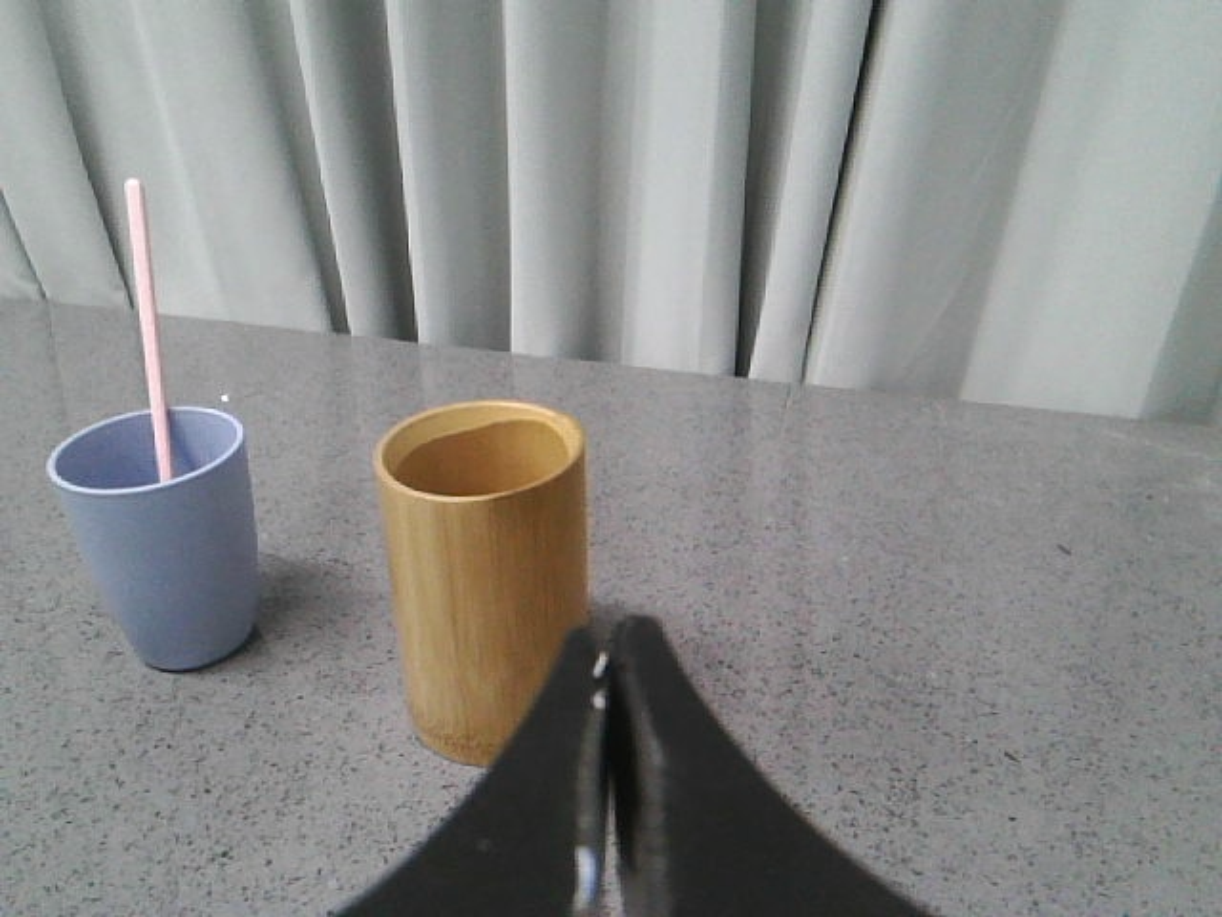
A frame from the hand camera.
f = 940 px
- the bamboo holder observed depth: 33.9 cm
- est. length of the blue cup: 11.9 cm
